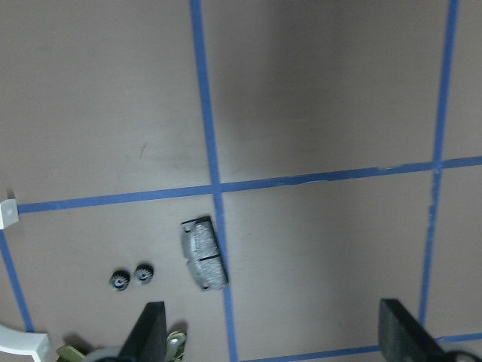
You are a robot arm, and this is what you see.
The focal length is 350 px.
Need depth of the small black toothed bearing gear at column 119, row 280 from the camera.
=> That's 42.7 cm.
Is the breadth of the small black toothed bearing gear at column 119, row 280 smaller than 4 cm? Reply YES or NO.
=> YES
